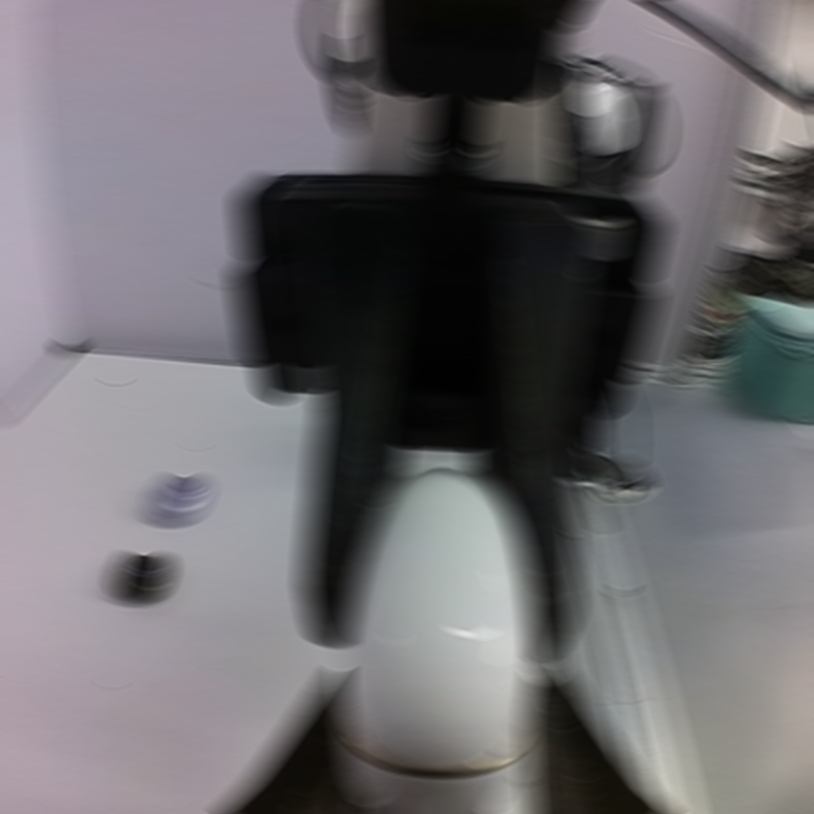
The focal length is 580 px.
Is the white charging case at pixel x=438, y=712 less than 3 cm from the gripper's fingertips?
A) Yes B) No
B
